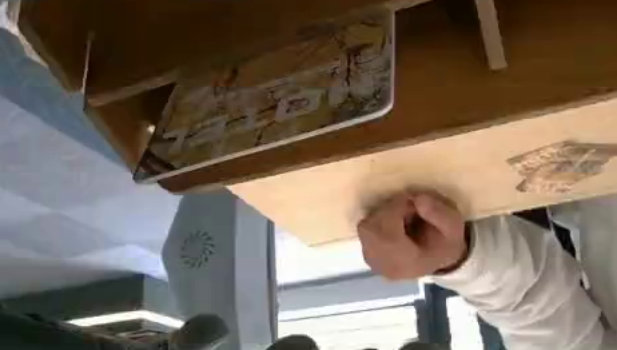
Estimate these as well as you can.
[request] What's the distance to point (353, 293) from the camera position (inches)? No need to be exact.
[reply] 162 inches
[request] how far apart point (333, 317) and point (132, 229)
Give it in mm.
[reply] 1956 millimeters
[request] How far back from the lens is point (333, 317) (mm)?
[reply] 4294 millimeters
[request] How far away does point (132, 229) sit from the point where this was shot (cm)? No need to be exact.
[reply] 286 centimeters
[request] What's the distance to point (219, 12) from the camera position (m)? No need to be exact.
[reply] 0.14 meters
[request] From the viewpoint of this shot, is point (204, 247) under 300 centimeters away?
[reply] yes
